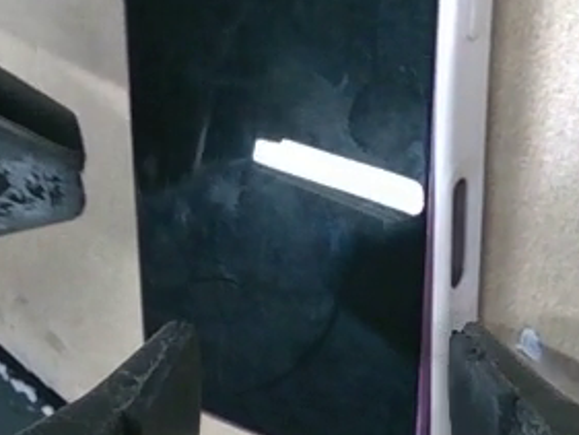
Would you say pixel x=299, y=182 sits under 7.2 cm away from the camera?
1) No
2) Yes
1
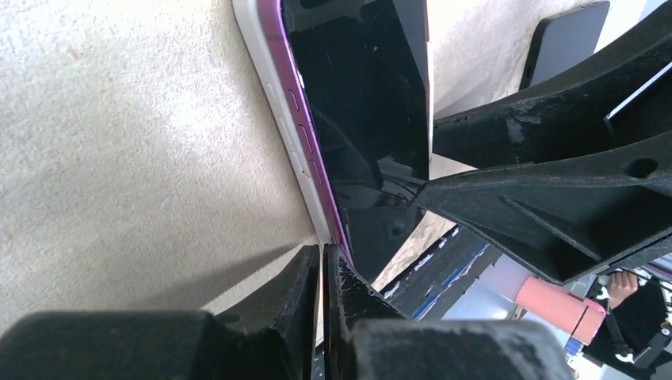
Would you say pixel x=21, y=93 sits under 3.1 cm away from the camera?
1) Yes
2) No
2
